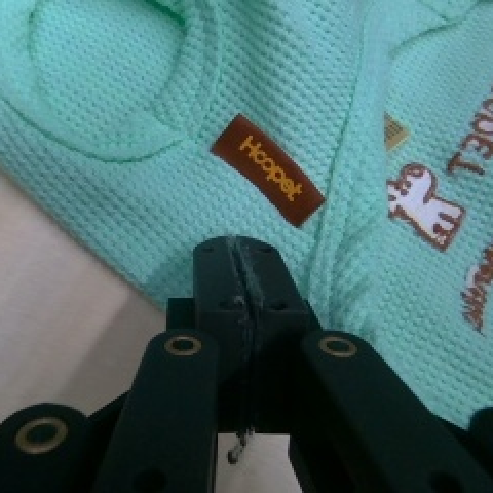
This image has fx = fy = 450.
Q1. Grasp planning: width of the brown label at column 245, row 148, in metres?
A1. approx. 0.011 metres

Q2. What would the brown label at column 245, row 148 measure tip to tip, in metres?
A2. approx. 0.034 metres

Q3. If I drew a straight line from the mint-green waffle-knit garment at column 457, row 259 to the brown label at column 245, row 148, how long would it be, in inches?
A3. approx. 2.6 inches

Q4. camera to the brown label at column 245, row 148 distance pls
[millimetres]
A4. approx. 121 millimetres

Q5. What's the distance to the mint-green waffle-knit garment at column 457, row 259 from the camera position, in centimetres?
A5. approx. 12.3 centimetres

